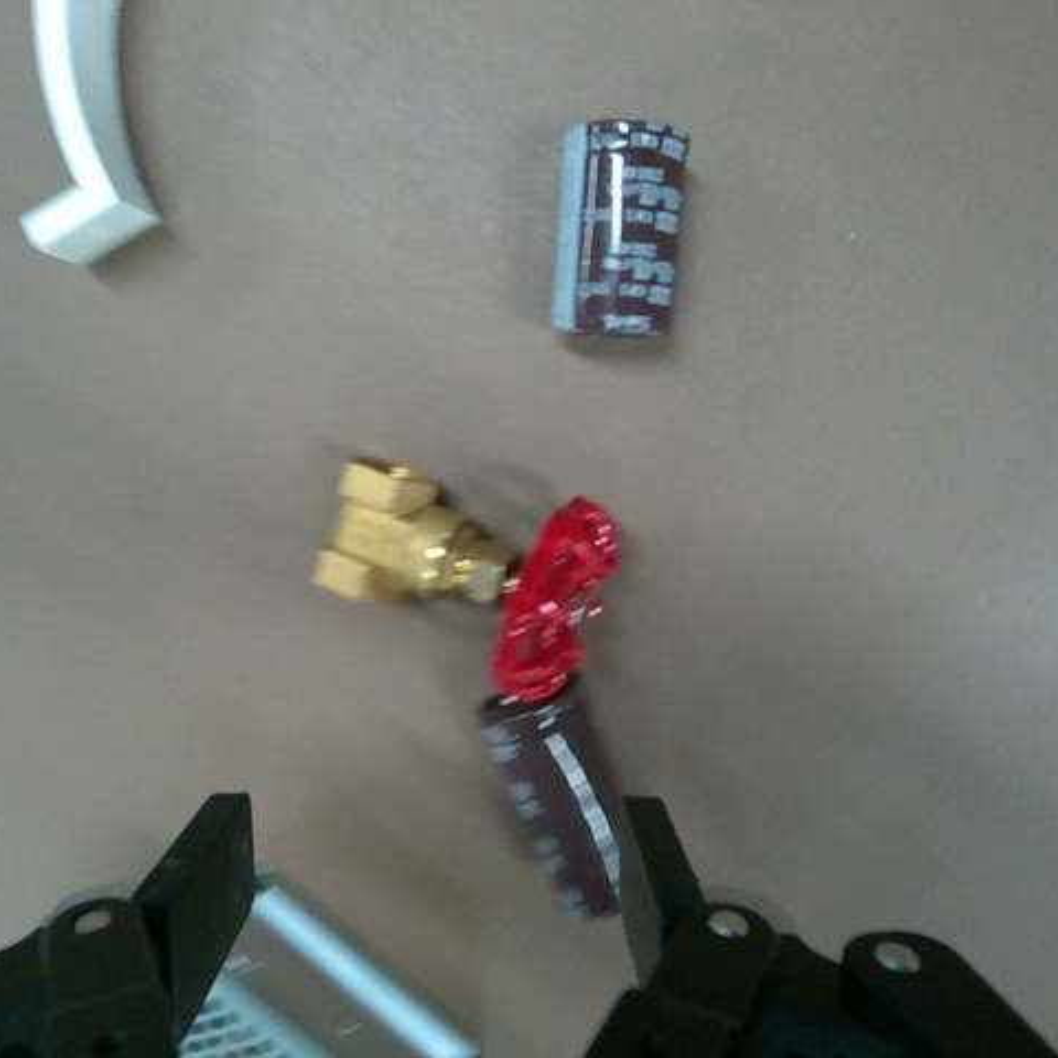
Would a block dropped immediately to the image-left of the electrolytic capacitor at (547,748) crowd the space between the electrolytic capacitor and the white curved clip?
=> yes
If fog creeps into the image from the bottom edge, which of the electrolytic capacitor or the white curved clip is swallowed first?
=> the electrolytic capacitor
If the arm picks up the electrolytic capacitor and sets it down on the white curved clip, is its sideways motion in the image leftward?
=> yes
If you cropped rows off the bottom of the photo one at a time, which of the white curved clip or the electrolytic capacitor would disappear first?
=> the electrolytic capacitor
